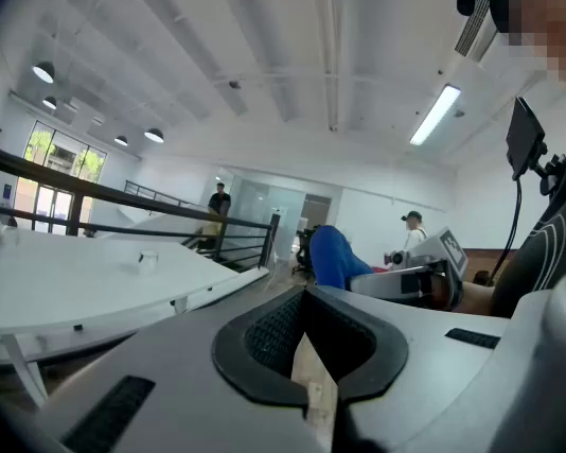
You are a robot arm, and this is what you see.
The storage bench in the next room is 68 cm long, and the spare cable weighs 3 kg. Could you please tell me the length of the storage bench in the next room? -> It is 68 cm long.
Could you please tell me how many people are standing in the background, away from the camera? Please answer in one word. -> Two
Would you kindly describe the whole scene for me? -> This is a bright indoor space with white walls, a white ceiling with exposed beams, and hanging lamps near tall windows on the left. A dark railing runs behind a white table, and people stand further back. A grey and black gripper fills the foreground, with another grey device and part of a person on the right.
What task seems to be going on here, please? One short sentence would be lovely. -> Someone seems to be holding or trying out a hand-held gripper device in an indoor space.
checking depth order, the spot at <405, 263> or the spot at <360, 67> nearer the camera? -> The spot at <405, 263>.
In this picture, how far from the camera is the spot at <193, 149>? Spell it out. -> Four hundred eighteen centimetres.
